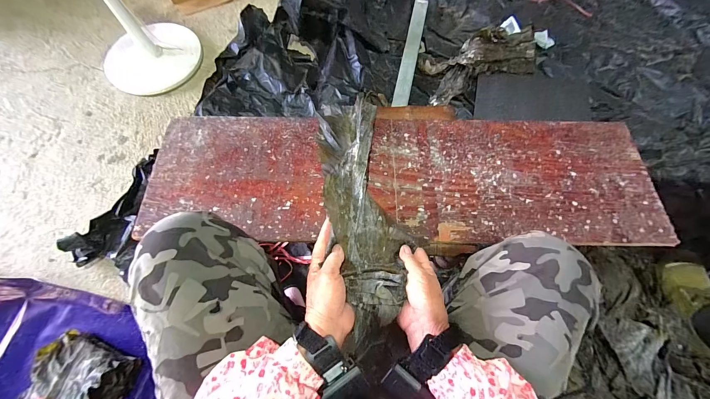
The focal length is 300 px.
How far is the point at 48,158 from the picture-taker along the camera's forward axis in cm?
89.7

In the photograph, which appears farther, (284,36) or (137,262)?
(284,36)

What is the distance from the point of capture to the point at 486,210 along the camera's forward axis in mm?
516

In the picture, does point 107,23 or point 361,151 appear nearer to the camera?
point 361,151

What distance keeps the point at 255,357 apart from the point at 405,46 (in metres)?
1.034

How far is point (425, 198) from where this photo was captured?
1.715ft

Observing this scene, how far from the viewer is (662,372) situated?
580mm

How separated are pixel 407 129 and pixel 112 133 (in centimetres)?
92.6

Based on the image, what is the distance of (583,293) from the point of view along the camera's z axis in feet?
1.223

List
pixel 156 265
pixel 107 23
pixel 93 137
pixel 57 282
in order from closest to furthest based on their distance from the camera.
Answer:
pixel 156 265, pixel 57 282, pixel 93 137, pixel 107 23

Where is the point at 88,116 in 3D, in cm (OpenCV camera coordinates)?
(-85.0, -26.6, 95.1)

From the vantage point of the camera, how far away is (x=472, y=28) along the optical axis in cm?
109.8

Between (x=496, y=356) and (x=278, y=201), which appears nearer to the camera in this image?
(x=496, y=356)

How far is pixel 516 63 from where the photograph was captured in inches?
38.59

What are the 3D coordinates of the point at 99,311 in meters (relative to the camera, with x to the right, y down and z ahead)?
(-0.631, 0.278, 0.737)

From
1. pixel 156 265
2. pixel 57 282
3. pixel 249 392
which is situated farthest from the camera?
pixel 57 282

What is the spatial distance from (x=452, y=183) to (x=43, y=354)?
893 mm

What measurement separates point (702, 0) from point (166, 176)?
197.5cm

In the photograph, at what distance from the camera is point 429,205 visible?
51.8cm

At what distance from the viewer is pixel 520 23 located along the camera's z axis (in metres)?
1.050

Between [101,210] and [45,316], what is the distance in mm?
278

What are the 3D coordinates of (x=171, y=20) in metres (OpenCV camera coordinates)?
(-0.685, -0.668, 1.112)

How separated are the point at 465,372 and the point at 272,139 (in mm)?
477
